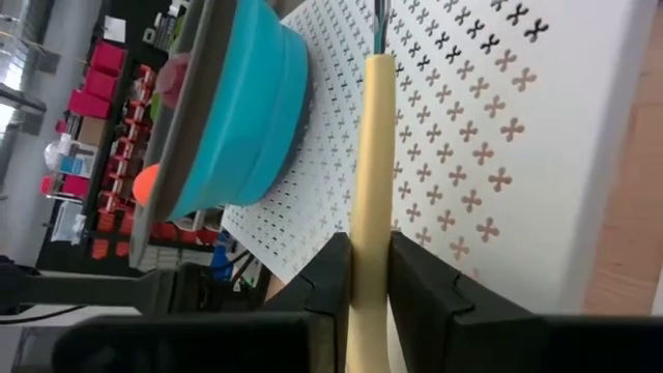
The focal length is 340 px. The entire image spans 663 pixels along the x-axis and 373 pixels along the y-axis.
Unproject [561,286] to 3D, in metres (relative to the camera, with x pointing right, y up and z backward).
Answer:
(0.056, -0.024, -0.081)

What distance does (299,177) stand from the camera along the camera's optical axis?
216 mm

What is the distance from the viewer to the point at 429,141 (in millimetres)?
128

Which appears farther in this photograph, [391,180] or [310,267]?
[391,180]

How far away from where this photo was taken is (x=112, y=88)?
1.692m

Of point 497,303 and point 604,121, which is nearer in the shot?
point 497,303

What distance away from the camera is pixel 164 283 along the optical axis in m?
0.471

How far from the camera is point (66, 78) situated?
3.608m

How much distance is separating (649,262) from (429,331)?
175 millimetres

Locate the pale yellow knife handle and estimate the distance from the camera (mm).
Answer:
[369, 165], 100 mm

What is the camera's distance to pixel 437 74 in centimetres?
13.2

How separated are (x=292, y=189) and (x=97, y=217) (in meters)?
2.270

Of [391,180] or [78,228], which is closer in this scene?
[391,180]

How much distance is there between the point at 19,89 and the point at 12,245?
5.454 ft

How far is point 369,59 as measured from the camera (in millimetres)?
108

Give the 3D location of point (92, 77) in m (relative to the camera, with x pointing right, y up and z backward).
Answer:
(-1.198, 0.556, -1.646)

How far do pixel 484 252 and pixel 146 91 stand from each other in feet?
6.706

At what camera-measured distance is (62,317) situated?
1.495 ft
